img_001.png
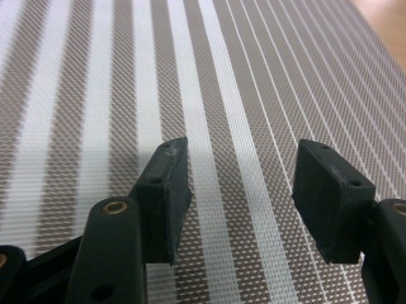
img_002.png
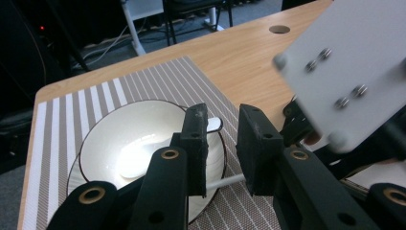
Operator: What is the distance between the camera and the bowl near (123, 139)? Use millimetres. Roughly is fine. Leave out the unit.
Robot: 245
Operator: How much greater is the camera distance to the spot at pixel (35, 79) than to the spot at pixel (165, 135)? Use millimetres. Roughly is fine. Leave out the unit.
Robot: 896
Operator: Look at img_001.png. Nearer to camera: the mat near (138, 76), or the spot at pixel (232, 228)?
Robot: spot at pixel (232, 228)
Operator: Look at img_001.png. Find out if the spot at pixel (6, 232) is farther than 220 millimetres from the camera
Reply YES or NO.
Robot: NO
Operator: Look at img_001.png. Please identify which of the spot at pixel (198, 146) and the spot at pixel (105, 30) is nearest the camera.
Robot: spot at pixel (198, 146)
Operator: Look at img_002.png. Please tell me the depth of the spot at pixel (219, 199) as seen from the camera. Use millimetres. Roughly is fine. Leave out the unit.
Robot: 231
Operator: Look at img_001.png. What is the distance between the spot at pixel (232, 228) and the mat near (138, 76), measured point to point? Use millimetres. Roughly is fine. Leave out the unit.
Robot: 90
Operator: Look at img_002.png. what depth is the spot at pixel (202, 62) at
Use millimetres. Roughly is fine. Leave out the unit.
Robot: 434
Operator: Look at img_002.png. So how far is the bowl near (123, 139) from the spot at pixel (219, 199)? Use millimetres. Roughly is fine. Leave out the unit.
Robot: 130
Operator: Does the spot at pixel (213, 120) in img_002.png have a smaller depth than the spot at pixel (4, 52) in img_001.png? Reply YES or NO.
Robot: NO
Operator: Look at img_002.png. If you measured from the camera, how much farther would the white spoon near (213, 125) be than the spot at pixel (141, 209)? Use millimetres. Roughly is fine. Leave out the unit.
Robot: 144
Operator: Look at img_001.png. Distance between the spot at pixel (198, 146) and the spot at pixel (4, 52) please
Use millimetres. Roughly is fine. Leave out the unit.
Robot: 101
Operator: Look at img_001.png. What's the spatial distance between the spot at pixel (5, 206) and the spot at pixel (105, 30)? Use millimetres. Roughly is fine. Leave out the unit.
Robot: 106
